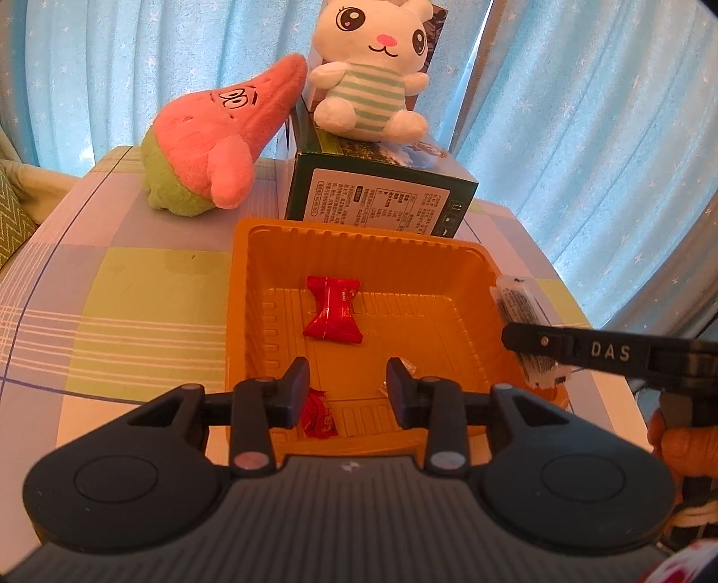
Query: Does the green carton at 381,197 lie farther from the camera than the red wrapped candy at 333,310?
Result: yes
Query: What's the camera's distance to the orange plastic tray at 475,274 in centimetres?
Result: about 35 cm
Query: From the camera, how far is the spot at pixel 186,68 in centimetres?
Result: about 50 cm
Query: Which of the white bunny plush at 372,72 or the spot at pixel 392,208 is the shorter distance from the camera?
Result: the white bunny plush at 372,72
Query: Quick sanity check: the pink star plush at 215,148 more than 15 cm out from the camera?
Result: yes
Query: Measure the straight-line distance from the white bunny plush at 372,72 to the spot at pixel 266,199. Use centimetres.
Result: about 23 cm
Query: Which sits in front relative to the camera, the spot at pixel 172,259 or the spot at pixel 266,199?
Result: the spot at pixel 172,259
